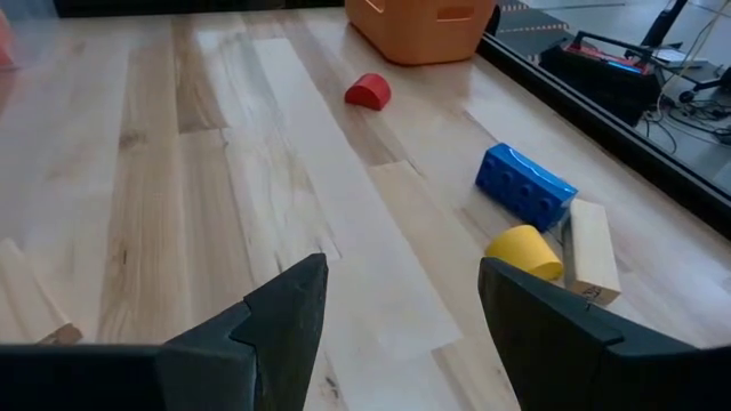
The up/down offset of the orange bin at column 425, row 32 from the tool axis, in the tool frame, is 9.2 centimetres up.
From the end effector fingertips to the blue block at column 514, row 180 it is 17.7 centimetres.
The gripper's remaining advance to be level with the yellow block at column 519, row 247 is 10.4 centimetres.
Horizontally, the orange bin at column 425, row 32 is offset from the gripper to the right.
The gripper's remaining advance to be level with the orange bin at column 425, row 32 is 34.1 centimetres.
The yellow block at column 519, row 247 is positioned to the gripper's right.
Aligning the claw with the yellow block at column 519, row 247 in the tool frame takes 7.8 centimetres right and 4.4 centimetres down.
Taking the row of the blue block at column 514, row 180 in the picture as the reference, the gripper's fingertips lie below it.
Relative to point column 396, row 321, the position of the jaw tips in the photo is higher.
